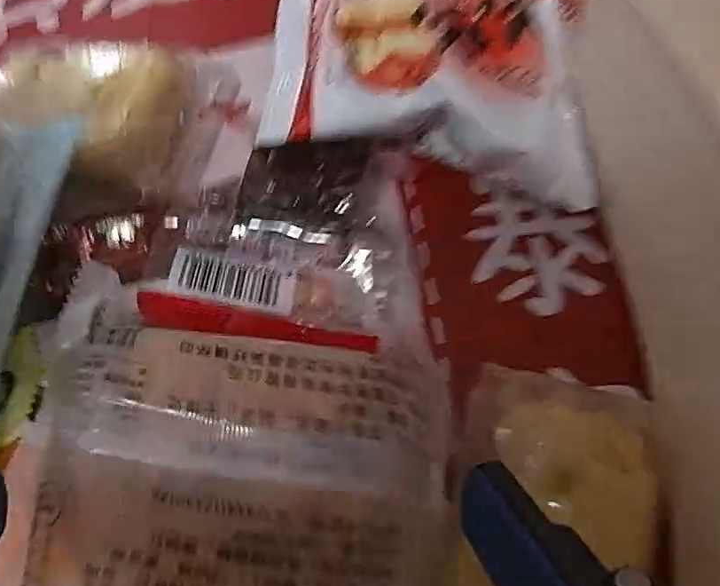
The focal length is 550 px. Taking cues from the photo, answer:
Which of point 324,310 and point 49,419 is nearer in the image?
point 49,419

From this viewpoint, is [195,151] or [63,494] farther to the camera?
[195,151]

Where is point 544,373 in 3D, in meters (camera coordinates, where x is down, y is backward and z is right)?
(0.025, -0.166, 0.060)

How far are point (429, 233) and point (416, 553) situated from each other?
105 millimetres

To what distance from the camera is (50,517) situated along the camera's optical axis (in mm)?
98

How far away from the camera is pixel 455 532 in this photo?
12.8 centimetres

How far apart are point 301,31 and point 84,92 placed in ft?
0.27

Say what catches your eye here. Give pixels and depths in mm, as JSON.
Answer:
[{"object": "red-and-white snack bag", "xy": [409, 50], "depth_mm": 158}, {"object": "yellow cake packet", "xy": [576, 478], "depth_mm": 129}]

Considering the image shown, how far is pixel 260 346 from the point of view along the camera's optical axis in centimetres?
12.6

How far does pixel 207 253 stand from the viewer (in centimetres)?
16.6

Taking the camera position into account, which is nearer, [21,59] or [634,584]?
[634,584]

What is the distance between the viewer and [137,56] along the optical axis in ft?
0.59

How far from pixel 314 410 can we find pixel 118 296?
65 mm

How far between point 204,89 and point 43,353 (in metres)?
0.12

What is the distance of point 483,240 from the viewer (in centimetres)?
18.3

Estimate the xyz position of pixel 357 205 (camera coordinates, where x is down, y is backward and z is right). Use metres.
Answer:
(-0.028, -0.172, 0.000)

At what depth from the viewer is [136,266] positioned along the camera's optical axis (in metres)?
0.16

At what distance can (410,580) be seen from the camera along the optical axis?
112 mm
